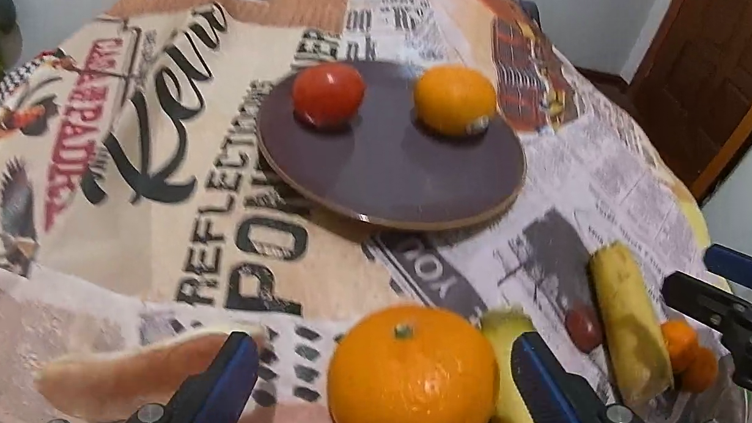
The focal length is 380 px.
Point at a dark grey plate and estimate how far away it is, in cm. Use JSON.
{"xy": [383, 172], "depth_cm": 24.3}
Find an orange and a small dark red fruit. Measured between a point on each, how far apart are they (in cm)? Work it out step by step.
Orange: at (414, 373), depth ≈ 12.0 cm
Small dark red fruit: at (329, 92), depth ≈ 23.4 cm
Difference in the image plane ≈ 14.8 cm
Depth difference = 23.4 - 12.0 = 11.4 cm
Distance = √(difference in the image plane² + depth difference²) = √(14.8² + 11.4²) = 18.7 cm
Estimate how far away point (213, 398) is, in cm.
7.7
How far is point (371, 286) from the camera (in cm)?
19.7
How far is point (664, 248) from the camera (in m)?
0.259
